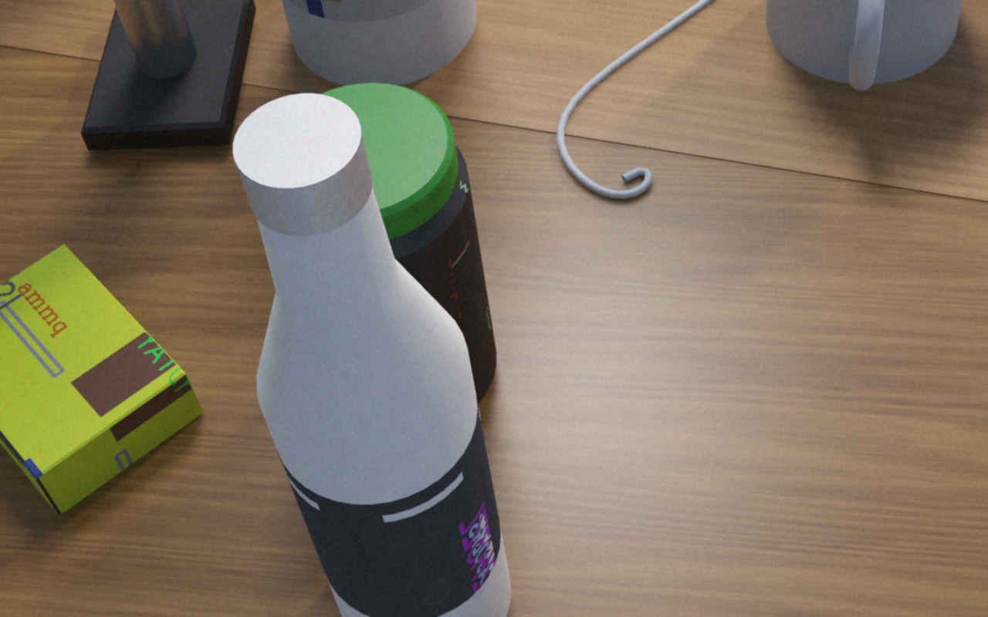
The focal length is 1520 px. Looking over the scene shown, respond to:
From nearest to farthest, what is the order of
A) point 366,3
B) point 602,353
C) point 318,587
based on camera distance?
point 318,587, point 602,353, point 366,3

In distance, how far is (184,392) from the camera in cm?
57.4

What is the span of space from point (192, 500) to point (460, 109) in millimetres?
218

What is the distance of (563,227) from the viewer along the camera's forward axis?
0.630m

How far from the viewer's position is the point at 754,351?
0.583 metres

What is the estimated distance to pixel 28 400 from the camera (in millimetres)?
567

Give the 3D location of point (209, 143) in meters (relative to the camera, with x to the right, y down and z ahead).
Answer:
(-0.126, -0.073, 0.673)

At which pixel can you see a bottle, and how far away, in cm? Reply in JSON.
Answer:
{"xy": [366, 382], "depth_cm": 39.3}

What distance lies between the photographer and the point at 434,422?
0.409 meters

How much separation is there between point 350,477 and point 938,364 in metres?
0.262

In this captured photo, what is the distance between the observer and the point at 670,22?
0.693m

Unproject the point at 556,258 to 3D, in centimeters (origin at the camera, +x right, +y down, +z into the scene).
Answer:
(2.6, -2.0, 62.0)

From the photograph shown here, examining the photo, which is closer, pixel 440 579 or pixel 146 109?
pixel 440 579

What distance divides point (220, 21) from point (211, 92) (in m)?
0.047

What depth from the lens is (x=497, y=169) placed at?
0.653 m

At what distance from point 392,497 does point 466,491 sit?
0.030 m

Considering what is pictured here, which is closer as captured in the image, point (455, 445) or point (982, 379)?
point (455, 445)

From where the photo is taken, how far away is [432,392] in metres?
0.406
